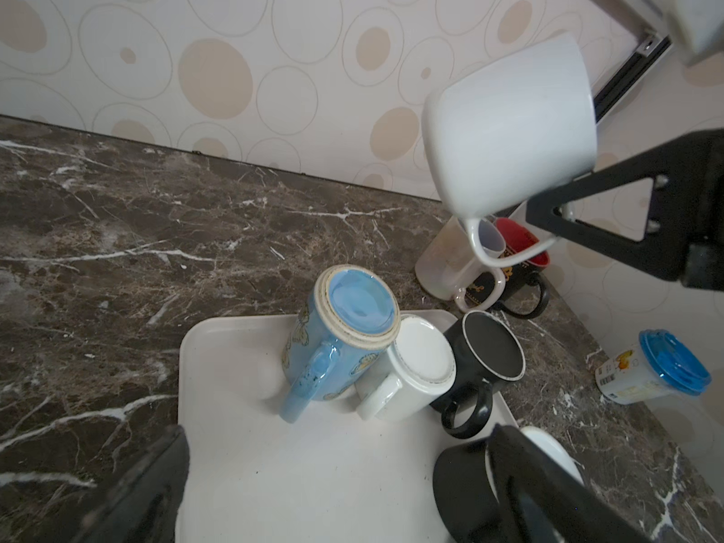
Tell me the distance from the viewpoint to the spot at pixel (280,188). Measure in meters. Estimated at 0.509 meters.
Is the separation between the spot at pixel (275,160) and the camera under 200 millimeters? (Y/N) N
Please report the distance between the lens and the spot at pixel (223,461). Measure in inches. 9.6 inches.
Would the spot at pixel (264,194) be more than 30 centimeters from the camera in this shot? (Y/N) Y
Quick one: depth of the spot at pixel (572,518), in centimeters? The spot at pixel (572,518) sits about 6.6 centimeters away.
